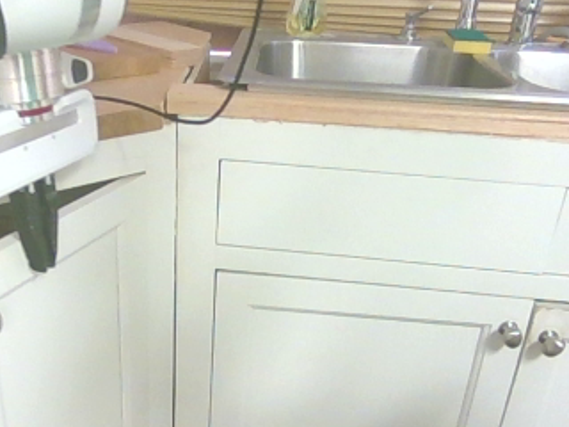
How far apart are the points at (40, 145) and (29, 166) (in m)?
0.03
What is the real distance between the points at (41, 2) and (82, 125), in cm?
22.8
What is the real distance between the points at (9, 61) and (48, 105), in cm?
6.2
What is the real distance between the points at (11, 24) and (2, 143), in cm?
15.3
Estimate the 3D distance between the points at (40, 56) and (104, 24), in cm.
8.4
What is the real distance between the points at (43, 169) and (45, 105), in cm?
6.2
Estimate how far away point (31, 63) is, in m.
0.61
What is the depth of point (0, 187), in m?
0.62
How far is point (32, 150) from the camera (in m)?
0.65
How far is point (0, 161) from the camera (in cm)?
61.7
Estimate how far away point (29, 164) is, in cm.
65.2
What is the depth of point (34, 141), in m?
0.66
